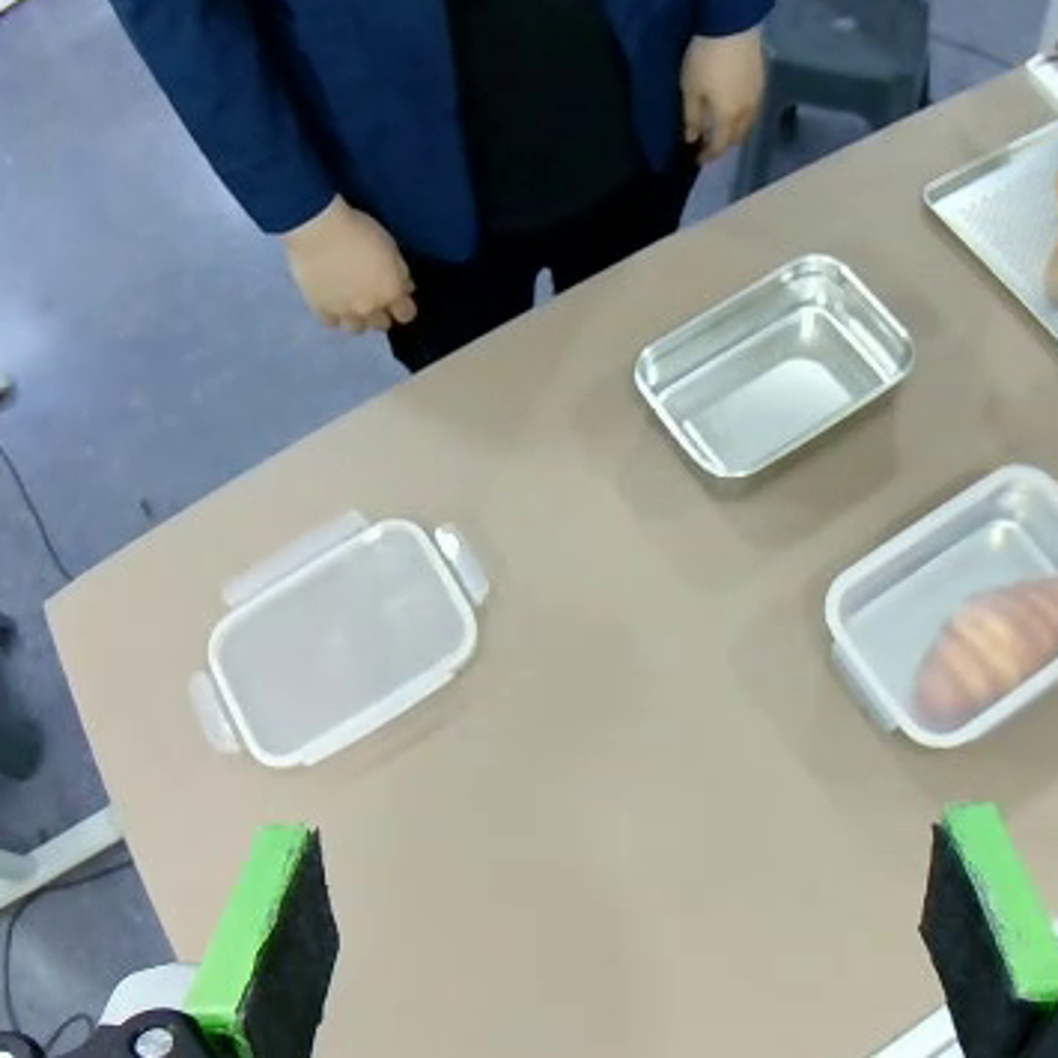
Where would you grab the tray seen at (782, 362), its left or right side, to pull it out toward the nearest side edge of the image?
[A] right [B] left
=> [A]
If you ran np.fliplr on the photo, which side would the tray seen at (782, 362) appear on, left or right?
[A] right [B] left
=> [B]
